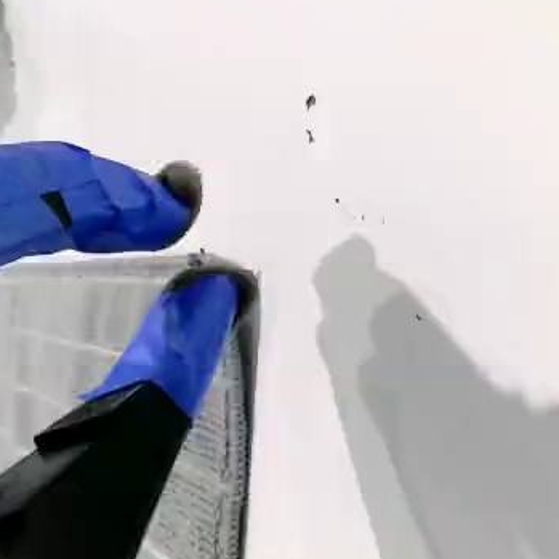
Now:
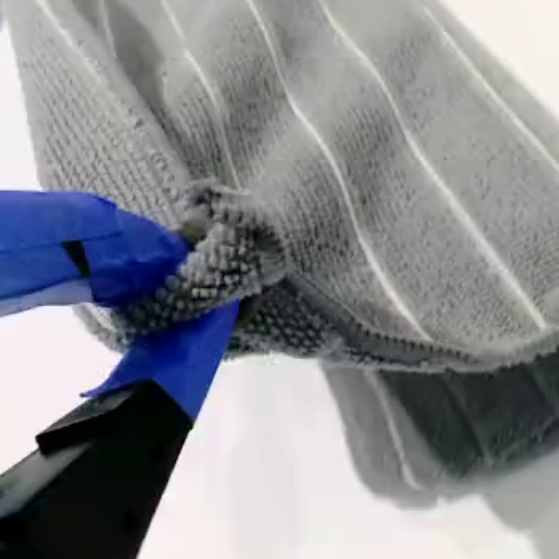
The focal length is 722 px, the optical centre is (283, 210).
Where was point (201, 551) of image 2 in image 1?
out of view
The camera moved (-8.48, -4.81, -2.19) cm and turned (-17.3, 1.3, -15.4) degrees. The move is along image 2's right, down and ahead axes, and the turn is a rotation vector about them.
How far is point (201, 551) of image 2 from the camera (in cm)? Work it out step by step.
In image 1: out of view, so can't triangulate
Depth by eye ~ 31.0 cm
